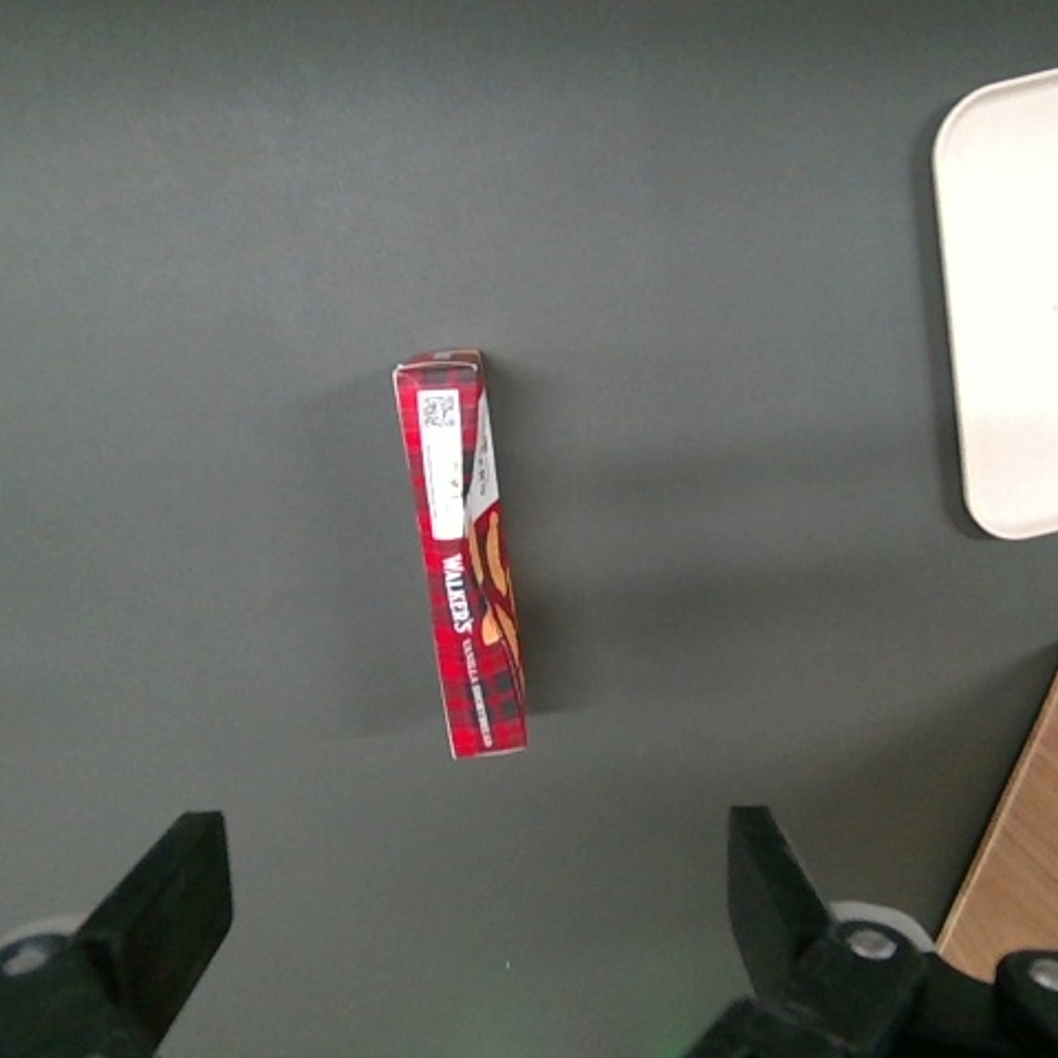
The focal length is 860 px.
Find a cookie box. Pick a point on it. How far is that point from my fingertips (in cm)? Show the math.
Where the fingertips would meet: at (472, 814), depth ≈ 16.3 cm
Cookie box: at (463, 552), depth ≈ 43.2 cm
Forward = object depth - fingertip depth = 43.2 - 16.3 = 26.9 cm
Right of the fingertips ≈ -2.4 cm
Down from the fingertips ≈ -4.7 cm
Total distance = sqrt(forward^2 + right^2 + down^2) = sqrt(26.9^2 + (-2.4)^2 + (-4.7)^2) = 27.4 cm
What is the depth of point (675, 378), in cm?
51.5
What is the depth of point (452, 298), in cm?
50.0
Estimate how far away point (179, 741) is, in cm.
57.1
